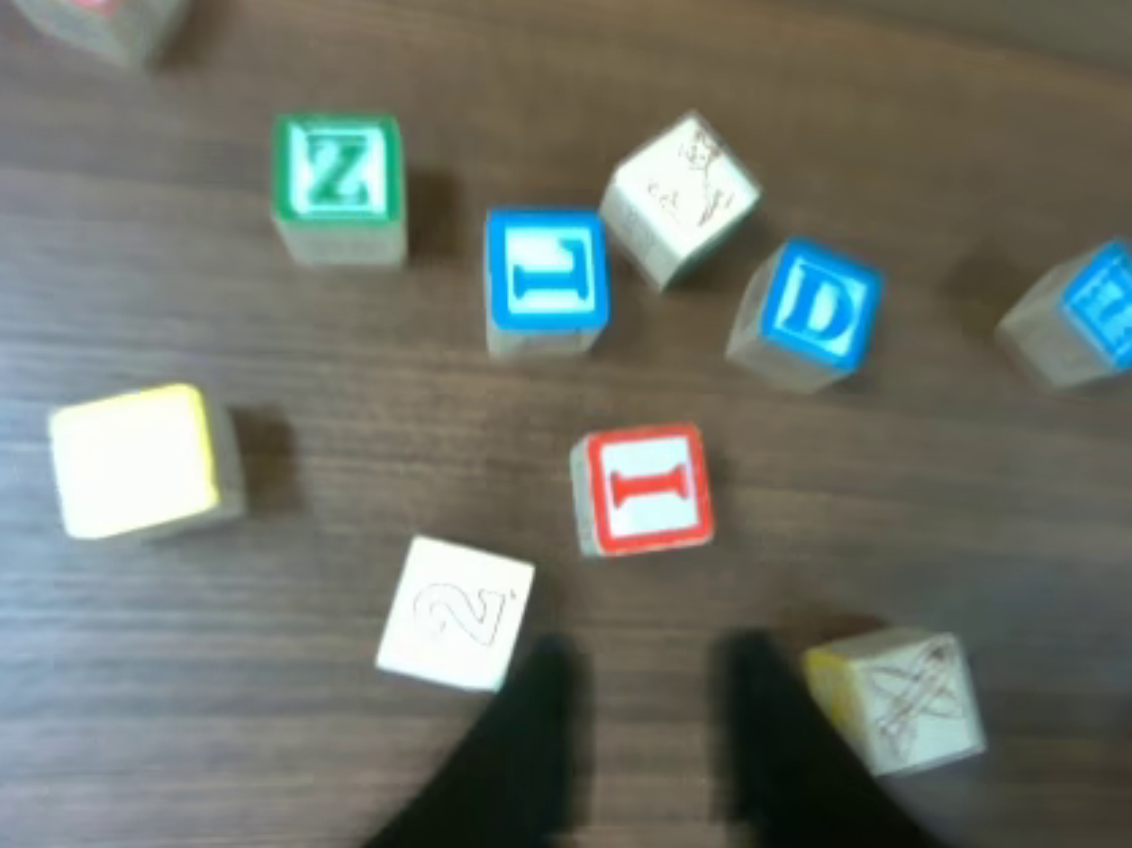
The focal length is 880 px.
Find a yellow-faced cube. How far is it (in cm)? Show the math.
Position in the image: (147, 455)
Edge pixels: (132, 395), (159, 530)
Size in pixels = sqrt((159 - 132)^2 + (530 - 395)^2) = 138 px
True size ≈ 3.1 cm
Distance = focal length * true size / size in pixels = 880 * 3.1 / 138 = 19.8 cm
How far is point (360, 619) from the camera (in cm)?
22.6
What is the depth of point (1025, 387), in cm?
28.5
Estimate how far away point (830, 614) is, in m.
0.254
